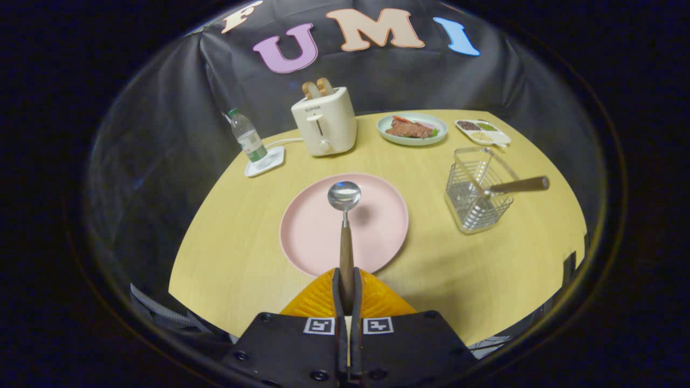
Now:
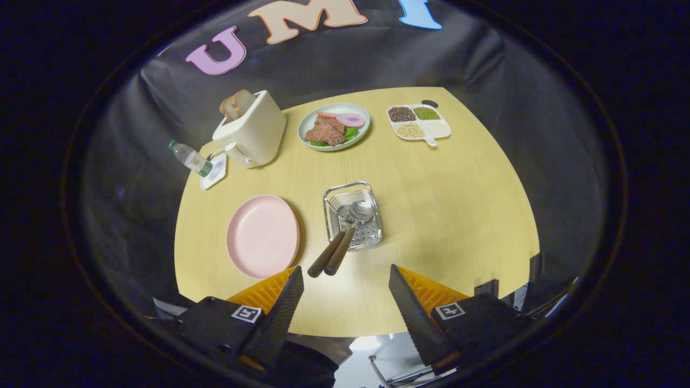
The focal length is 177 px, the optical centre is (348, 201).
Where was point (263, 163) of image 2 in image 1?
[340, 151]
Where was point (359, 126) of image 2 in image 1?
[438, 129]
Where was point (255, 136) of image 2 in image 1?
[342, 115]
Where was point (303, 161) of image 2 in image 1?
[386, 154]
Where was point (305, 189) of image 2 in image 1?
[393, 179]
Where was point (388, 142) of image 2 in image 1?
[465, 144]
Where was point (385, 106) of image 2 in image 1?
[451, 119]
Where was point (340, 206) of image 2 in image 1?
[456, 181]
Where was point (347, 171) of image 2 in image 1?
[439, 162]
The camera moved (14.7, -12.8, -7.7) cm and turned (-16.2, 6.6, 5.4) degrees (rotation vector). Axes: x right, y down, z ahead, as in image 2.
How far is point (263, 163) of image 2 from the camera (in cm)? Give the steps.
In image 1: (340, 151)
Lens distortion: too large to triangulate
Depth ≈ 43.7 cm
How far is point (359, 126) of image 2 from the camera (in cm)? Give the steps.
In image 1: (438, 129)
Lens distortion: too large to triangulate
Depth ≈ 42.5 cm
